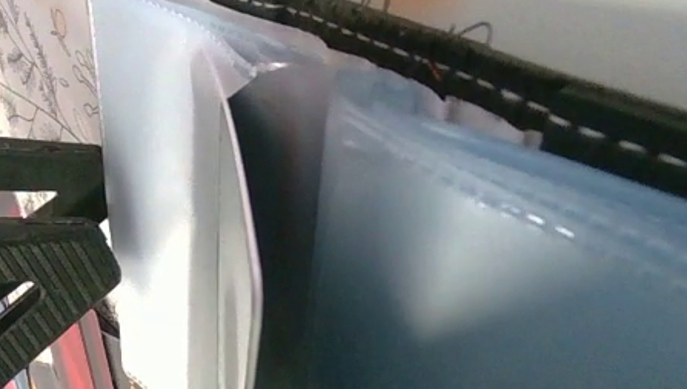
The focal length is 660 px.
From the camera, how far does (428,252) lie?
74 mm

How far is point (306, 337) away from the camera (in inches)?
3.80

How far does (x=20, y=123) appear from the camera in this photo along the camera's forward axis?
0.21 meters

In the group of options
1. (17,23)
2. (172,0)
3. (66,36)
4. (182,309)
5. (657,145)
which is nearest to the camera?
(657,145)

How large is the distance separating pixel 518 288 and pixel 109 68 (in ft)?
0.31

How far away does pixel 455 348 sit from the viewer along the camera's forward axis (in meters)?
0.07

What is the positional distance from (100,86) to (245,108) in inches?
2.14

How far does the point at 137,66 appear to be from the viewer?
0.12m

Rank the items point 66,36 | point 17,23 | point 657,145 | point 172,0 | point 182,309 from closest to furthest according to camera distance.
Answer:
point 657,145 < point 172,0 < point 182,309 < point 66,36 < point 17,23

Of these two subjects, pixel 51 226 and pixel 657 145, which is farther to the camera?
pixel 51 226

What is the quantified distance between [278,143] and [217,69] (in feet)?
0.06

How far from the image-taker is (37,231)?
0.12m

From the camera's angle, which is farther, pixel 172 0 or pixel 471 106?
pixel 172 0

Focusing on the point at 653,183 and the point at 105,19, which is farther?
the point at 105,19

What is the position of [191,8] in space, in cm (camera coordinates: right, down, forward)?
(-2.4, -2.9, 10.4)

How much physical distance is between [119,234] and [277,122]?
7.3cm

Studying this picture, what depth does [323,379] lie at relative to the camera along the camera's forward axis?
0.312ft

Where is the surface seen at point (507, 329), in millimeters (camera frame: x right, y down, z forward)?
(16, 14, 69)

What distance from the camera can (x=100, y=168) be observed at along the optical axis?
14.5cm

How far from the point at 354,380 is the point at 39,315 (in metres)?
0.07

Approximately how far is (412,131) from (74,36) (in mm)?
111

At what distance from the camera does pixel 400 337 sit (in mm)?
81

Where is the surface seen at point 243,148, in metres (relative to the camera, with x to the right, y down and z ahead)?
(-0.015, -0.007, 0.096)
